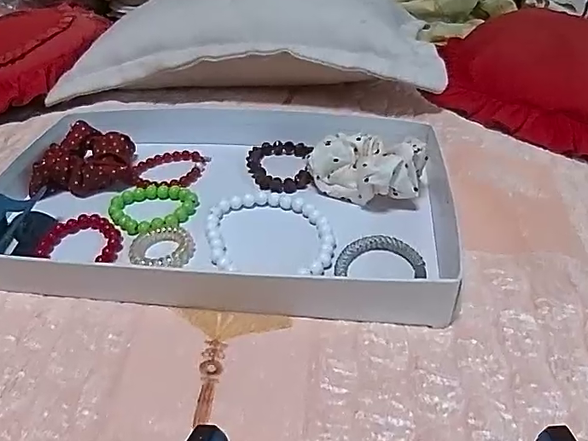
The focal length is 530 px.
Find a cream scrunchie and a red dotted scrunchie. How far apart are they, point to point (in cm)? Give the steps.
Cream scrunchie: pixel (373, 168), depth ≈ 34.4 cm
Red dotted scrunchie: pixel (83, 159), depth ≈ 35.8 cm
Difference in the image plane ≈ 22.8 cm
Depth difference = 35.8 - 34.4 = 1.4 cm
Straight-line distance = √(difference in the image plane² + depth difference²) = √(22.8² + 1.4²) = 22.8 cm
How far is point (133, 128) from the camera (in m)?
0.42
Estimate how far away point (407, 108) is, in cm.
50.3
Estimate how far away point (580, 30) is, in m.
0.55
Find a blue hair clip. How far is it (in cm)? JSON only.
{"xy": [10, 221], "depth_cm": 30.8}
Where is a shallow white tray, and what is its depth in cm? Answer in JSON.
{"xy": [198, 296], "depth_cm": 27.8}
